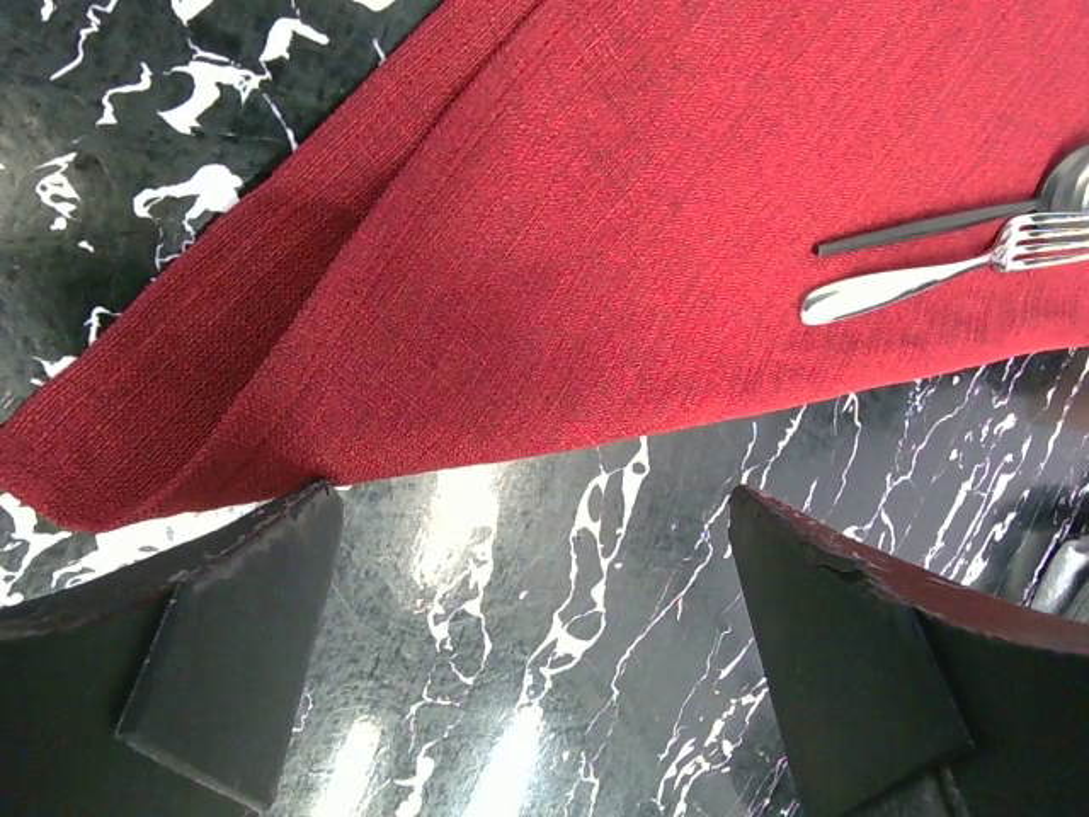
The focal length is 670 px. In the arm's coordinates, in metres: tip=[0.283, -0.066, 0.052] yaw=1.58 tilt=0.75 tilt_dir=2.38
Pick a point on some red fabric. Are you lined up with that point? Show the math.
Red fabric: at (538, 242)
Spot straight below the gripper: (477, 455)
Gap right in the image ≈ 0.022 m
Gap up in the image ≈ 0.052 m
Image right, in the arm's axes = (cos(yaw), sin(yaw)) = (cos(1.58), sin(1.58)) = (-0.009, 1.000)
Image up, in the arm's axes = (-sin(yaw), cos(yaw)) = (-1.000, -0.009)
Move = gap right * image right + gap up * image up = 0.022 * (-0.009, 1.000) + 0.052 * (-1.000, -0.009) = (-0.052, 0.022) m
Goal = tip + move = (0.283, -0.066) + (-0.052, 0.022) = (0.231, -0.044) m
Distance to move = sqrt((-0.052)^2 + 0.022^2) = 0.056 m
Lined up (within 0.02 m)? 0.056 >= 0.02, so no
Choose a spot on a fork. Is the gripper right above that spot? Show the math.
Fork: at (1038, 239)
Spot straight below the gripper: (477, 455)
Gap right in the image ≈ 0.298 m
Gap up in the image ≈ 0.043 m
Image right, in the arm's axes = (cos(yaw), sin(yaw)) = (cos(1.58), sin(1.58)) = (-0.009, 1.000)
Image up, in the arm's axes = (-sin(yaw), cos(yaw)) = (-1.000, -0.009)
Move = gap right * image right + gap up * image up = 0.298 * (-0.009, 1.000) + 0.043 * (-1.000, -0.009) = (-0.046, 0.298) m
Goal = tip + move = (0.283, -0.066) + (-0.046, 0.298) = (0.237, 0.232) m
Distance to move = sqrt((-0.046)^2 + 0.298^2) = 0.302 m
Lined up (within 0.02 m)? 0.302 >= 0.02, so no
